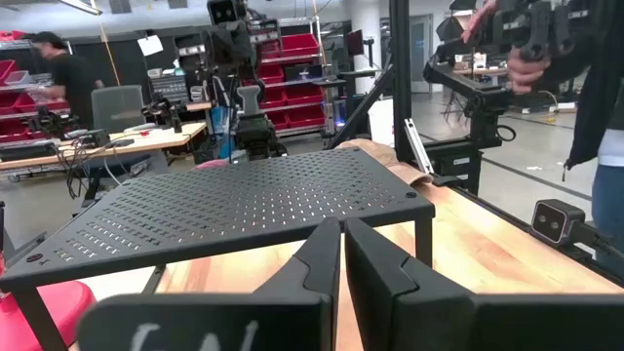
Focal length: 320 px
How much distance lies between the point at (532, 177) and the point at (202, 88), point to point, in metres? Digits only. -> 4.366
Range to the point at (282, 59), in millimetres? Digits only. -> 4344
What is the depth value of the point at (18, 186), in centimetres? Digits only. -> 396.8
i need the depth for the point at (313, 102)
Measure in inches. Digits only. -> 179.0
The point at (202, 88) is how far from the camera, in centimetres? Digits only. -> 477.0
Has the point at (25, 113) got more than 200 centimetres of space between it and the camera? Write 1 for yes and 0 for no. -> 1
